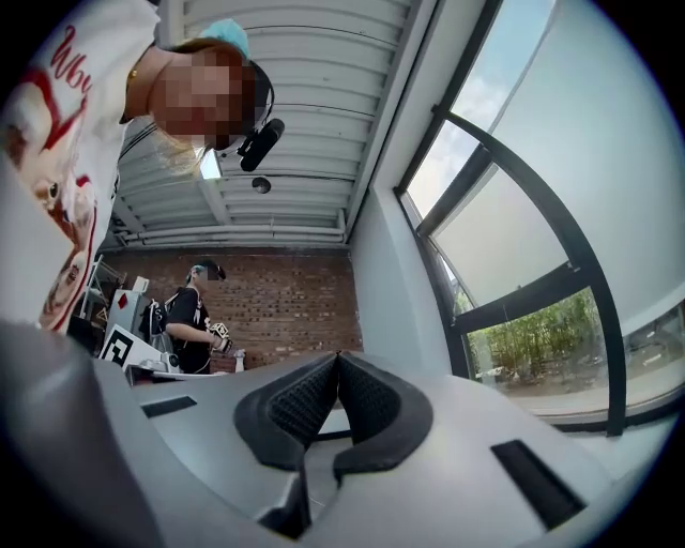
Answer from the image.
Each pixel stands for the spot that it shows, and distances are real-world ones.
Estimate the distance that separates point (406, 186) and point (456, 265). -> 3.5 ft.
i need the depth for point (456, 265) -> 3.7 ft.
Point (269, 313) is further than point (467, 269) by how much? -> 3.1 ft.
Which lies at the greater depth: point (406, 186) or point (284, 286)? -> Point (284, 286).
